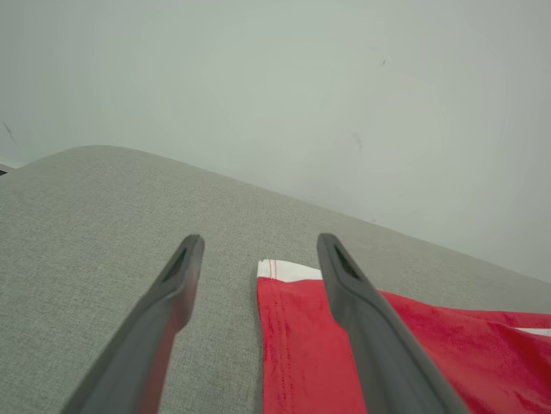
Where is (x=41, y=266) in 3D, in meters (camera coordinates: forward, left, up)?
(0.194, 0.174, -0.045)

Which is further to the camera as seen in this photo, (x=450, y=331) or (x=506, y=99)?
(x=506, y=99)

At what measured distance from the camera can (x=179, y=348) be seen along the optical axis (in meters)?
0.18

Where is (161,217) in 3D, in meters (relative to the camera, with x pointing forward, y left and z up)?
(0.288, 0.120, -0.011)

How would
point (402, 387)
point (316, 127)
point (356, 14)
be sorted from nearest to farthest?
1. point (402, 387)
2. point (356, 14)
3. point (316, 127)

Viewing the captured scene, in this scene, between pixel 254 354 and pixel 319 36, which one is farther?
pixel 319 36

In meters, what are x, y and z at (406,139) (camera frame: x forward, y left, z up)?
(0.647, -0.289, 0.149)

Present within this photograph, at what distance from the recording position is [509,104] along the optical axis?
603mm

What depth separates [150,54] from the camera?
1.895ft

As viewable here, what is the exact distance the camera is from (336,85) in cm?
59.8

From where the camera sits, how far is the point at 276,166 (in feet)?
2.27

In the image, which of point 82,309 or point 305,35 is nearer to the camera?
point 82,309

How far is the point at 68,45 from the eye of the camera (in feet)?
1.87

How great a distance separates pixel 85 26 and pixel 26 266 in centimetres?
60.6

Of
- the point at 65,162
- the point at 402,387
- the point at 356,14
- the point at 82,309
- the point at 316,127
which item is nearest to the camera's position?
the point at 402,387

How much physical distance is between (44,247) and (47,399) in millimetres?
121

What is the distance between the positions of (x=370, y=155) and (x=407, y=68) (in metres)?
0.19

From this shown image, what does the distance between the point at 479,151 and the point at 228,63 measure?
58.4 centimetres

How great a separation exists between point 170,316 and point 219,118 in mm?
622

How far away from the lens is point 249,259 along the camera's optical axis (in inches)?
10.68

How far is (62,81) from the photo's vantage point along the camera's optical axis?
1.996ft

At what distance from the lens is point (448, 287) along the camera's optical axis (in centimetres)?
35.0

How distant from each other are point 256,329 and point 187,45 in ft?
1.92
